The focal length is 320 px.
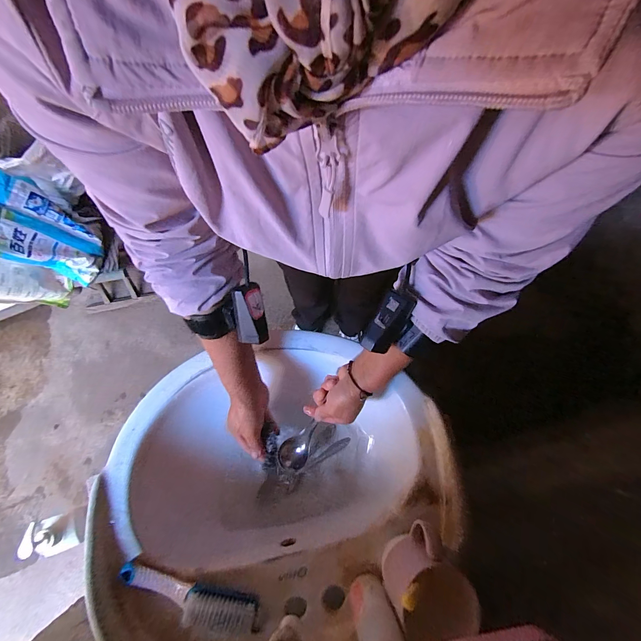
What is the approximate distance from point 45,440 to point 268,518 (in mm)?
1064

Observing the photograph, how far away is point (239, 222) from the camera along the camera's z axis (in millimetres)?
221

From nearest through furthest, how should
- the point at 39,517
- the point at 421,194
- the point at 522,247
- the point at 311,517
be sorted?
the point at 421,194, the point at 522,247, the point at 311,517, the point at 39,517

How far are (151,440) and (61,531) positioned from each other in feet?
1.426

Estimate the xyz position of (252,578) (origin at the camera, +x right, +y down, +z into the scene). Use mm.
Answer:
(-87, 328, 398)

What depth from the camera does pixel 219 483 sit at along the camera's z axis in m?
0.499

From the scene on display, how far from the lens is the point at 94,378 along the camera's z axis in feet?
3.792

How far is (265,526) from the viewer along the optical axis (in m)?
0.487

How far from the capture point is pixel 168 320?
1.255 metres

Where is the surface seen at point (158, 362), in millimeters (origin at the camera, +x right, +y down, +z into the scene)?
(-631, 163, 1222)

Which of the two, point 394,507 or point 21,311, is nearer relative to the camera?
point 394,507

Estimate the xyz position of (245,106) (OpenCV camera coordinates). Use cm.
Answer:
(-2.4, -7.0, 10.3)

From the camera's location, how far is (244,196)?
0.194 metres

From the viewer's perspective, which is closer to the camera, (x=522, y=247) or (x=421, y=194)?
(x=421, y=194)

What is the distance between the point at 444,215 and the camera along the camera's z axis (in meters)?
0.189

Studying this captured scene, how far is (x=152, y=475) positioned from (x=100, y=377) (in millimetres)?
917

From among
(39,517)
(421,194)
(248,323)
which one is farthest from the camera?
(39,517)

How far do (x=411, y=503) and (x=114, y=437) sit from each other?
117.5 centimetres

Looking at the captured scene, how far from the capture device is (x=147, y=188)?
220 millimetres

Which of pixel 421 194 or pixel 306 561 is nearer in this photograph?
pixel 421 194

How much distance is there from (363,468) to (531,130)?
483 mm

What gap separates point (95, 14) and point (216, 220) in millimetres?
133

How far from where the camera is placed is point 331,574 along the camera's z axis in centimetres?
39.4
